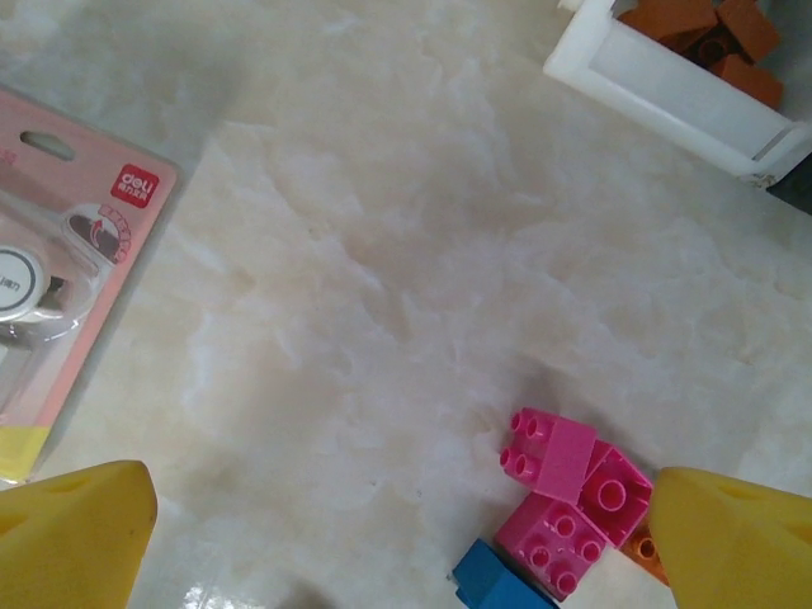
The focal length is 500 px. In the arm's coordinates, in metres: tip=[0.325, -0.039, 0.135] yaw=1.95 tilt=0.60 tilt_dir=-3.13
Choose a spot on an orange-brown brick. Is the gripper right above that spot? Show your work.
Orange-brown brick: pixel (751, 79)
Spot straight below the gripper: (333, 416)
Offset right in the picture ≈ 0.182 m
Offset up in the picture ≈ 0.151 m
Picture right, in the arm's axes = (cos(yaw), sin(yaw)) = (cos(1.95), sin(1.95)) = (-0.370, 0.929)
Picture up, in the arm's axes = (-sin(yaw), cos(yaw)) = (-0.929, -0.370)
Move = offset right × picture right + offset up × picture up = 0.182 × (-0.370, 0.929) + 0.151 × (-0.929, -0.370) = (-0.208, 0.113) m
New position = tip + move = (0.325, -0.039) + (-0.208, 0.113) = (0.117, 0.074) m
Length of the move = √((-0.208)² + 0.113²) = 0.237 m
Lined up (within 0.02 m)? 0.237 ≥ 0.02, so no
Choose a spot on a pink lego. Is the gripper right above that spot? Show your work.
Pink lego: pixel (548, 456)
Spot straight below the gripper: (333, 416)
Offset right in the picture ≈ 0.082 m
Offset up in the picture ≈ -0.013 m
Picture right, in the arm's axes = (cos(yaw), sin(yaw)) = (cos(1.95), sin(1.95)) = (-0.370, 0.929)
Picture up, in the arm's axes = (-sin(yaw), cos(yaw)) = (-0.929, -0.370)
Move = offset right × picture right + offset up × picture up = 0.082 × (-0.370, 0.929) + (-0.013) × (-0.929, -0.370) = (-0.018, 0.081) m
New position = tip + move = (0.325, -0.039) + (-0.018, 0.081) = (0.307, 0.042) m
Length of the move = √((-0.018)² + 0.081²) = 0.083 m
Lined up (within 0.02 m)? 0.083 ≥ 0.02, so no
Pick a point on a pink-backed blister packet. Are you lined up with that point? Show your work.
Pink-backed blister packet: pixel (83, 196)
Spot straight below the gripper: (333, 416)
Offset right in the picture ≈ -0.102 m
Offset up in the picture ≈ 0.089 m
Picture right, in the arm's axes = (cos(yaw), sin(yaw)) = (cos(1.95), sin(1.95)) = (-0.370, 0.929)
Picture up, in the arm's axes = (-sin(yaw), cos(yaw)) = (-0.929, -0.370)
Move = offset right × picture right + offset up × picture up = -0.102 × (-0.370, 0.929) + 0.089 × (-0.929, -0.370) = (-0.045, -0.128) m
New position = tip + move = (0.325, -0.039) + (-0.045, -0.128) = (0.280, -0.167) m
Length of the move = √((-0.045)² + (-0.128)²) = 0.136 m
Lined up (within 0.02 m)? 0.136 ≥ 0.02, so no
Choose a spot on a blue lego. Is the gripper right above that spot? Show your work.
Blue lego: pixel (489, 584)
Spot straight below the gripper: (333, 416)
Offset right in the picture ≈ 0.058 m
Offset up in the picture ≈ -0.062 m
Picture right, in the arm's axes = (cos(yaw), sin(yaw)) = (cos(1.95), sin(1.95)) = (-0.370, 0.929)
Picture up, in the arm's axes = (-sin(yaw), cos(yaw)) = (-0.929, -0.370)
Move = offset right × picture right + offset up × picture up = 0.058 × (-0.370, 0.929) + (-0.062) × (-0.929, -0.370) = (0.036, 0.077) m
New position = tip + move = (0.325, -0.039) + (0.036, 0.077) = (0.361, 0.038) m
Length of the move = √(0.036² + 0.077²) = 0.085 m
Lined up (within 0.02 m)? 0.085 ≥ 0.02, so no
